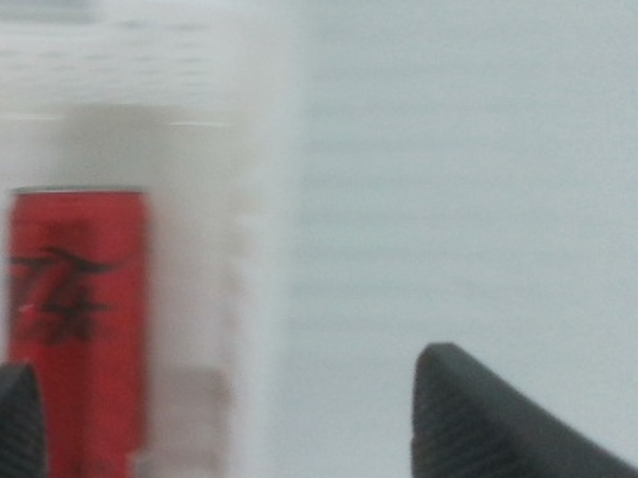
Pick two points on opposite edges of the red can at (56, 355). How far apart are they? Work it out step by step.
Physical span ≈ 4.7 cm
Opposite edges: (8, 355), (144, 356)
Span in the image = √((144 - 8)² + (356 - 355)²) = 136 px
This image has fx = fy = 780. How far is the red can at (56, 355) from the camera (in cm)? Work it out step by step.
Depth = focal length · physical span / span in the image = 780 · 4.7 / 136 = 27.0 cm
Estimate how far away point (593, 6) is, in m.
0.341
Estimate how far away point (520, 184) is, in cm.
34.1
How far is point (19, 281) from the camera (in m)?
0.273
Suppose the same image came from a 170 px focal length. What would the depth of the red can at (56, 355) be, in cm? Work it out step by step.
Depth = focal length · physical span / span in the image = 170 · 4.7 / 136 = 5.9 cm
